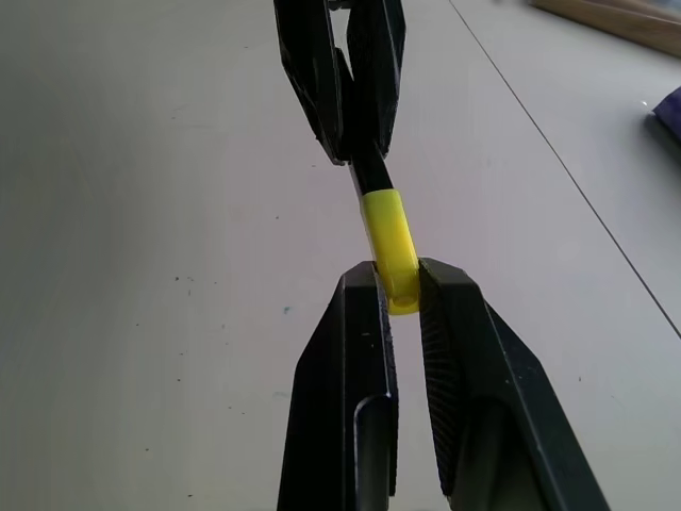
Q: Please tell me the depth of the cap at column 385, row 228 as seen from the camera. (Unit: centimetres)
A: 10.3 centimetres
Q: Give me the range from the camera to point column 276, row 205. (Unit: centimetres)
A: 24.2 centimetres
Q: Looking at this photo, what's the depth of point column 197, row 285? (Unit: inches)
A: 8.1 inches
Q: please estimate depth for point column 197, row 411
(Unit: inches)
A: 6.7 inches
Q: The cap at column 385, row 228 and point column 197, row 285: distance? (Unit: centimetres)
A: 13.2 centimetres
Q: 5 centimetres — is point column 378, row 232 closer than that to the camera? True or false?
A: false
